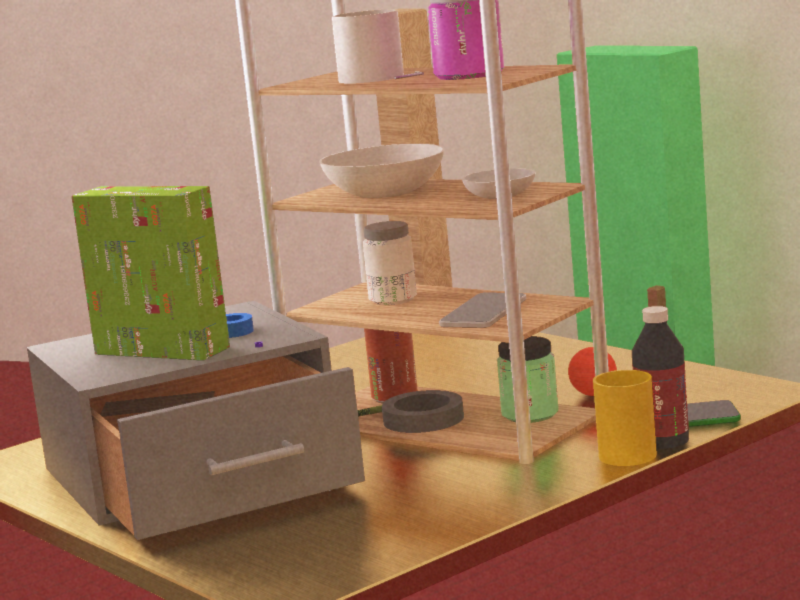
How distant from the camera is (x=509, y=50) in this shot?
14.628ft

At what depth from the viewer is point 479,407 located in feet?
7.33

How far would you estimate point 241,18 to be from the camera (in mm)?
2113

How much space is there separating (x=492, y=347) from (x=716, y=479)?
1457mm

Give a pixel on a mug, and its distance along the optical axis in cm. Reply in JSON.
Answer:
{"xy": [624, 417], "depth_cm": 196.3}

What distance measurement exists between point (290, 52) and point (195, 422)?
3.01 m

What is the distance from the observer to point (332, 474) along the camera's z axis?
195.9cm

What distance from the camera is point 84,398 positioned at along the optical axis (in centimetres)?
192.2

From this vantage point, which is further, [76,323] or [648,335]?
[76,323]

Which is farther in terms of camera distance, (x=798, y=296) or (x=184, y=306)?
(x=798, y=296)

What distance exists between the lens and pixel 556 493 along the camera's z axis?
191.2 cm

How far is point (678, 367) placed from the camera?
2006mm

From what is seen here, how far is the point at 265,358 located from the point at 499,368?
325 mm

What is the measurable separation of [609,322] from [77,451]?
2294 mm

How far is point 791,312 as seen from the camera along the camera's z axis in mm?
4302

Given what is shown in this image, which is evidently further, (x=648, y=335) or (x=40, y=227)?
(x=40, y=227)

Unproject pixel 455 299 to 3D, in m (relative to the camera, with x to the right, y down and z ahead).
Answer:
(0.074, -0.001, 2.204)

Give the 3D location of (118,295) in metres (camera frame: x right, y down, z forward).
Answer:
(-0.347, -0.006, 2.032)
